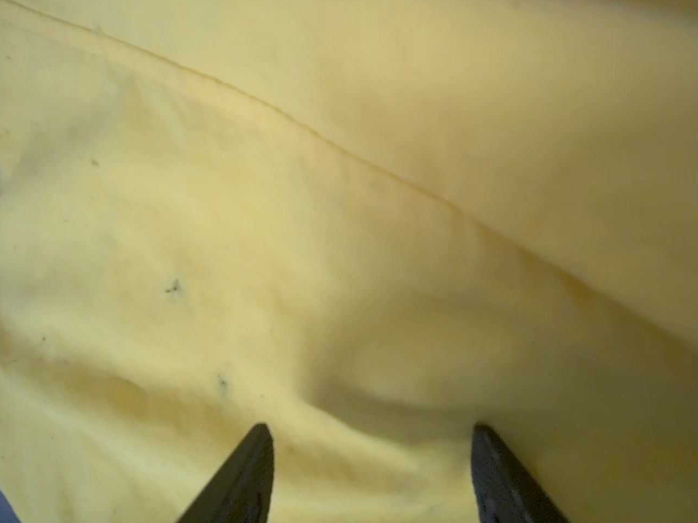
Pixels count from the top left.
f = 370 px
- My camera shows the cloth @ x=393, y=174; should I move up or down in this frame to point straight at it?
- Up.
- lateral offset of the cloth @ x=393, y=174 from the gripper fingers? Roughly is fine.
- Right: 6 millimetres.
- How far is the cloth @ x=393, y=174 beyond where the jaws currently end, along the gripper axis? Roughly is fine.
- 24 millimetres.
